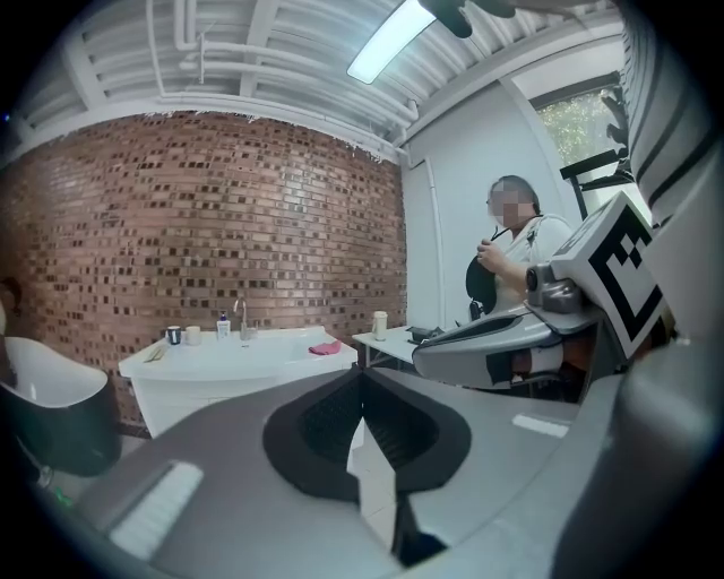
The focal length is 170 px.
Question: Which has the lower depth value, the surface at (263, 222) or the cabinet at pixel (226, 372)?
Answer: The cabinet at pixel (226, 372).

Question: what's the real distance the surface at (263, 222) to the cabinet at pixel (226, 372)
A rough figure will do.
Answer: 36 inches.

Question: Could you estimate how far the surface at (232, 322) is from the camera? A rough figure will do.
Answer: 35 inches.

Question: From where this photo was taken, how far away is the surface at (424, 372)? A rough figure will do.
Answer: 5 inches.

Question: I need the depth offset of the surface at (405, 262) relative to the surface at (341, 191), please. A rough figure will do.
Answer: 16 inches.

